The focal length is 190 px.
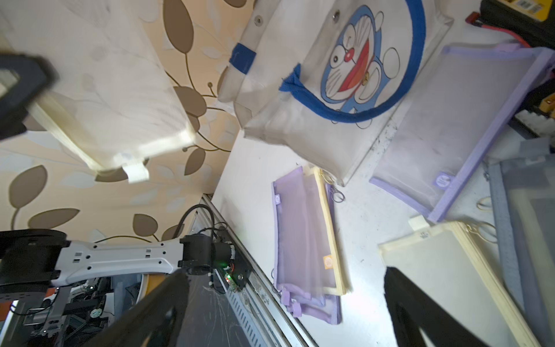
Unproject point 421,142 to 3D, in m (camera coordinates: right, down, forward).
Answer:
(0.221, -0.041, 0.307)

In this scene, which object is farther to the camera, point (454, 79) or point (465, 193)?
point (454, 79)

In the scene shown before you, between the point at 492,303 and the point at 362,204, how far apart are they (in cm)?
18.0

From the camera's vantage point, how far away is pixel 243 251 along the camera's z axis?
1.799ft

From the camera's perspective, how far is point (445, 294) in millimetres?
246

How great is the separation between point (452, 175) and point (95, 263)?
624 millimetres

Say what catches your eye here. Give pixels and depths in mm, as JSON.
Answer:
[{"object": "upright canvas bag", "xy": [301, 126], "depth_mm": 276}]

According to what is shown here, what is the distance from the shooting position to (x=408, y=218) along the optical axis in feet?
0.967

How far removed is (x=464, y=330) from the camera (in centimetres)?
6.3

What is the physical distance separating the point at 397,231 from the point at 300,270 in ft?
0.649

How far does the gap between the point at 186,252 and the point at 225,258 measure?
112 mm

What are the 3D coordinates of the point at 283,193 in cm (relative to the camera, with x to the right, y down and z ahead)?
(0.4, 5.4, 49.5)

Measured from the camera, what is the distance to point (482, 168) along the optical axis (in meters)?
0.250

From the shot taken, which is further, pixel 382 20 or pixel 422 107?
pixel 422 107

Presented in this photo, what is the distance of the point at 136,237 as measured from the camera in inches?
28.57

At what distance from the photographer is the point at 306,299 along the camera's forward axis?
37.3 cm

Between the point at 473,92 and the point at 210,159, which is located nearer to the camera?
the point at 473,92

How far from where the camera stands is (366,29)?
0.256 metres
